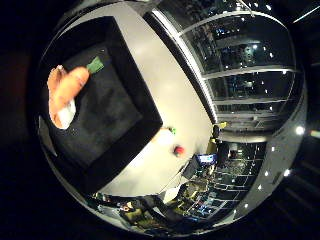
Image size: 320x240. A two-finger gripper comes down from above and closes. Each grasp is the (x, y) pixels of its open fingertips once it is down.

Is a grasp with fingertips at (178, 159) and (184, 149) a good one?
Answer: No

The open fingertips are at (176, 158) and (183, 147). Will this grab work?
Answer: Yes

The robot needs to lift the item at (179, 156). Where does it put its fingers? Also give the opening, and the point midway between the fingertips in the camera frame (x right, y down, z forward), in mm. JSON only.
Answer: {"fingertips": [[176, 157], [183, 146]], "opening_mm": 89, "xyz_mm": [70, 346, 434]}

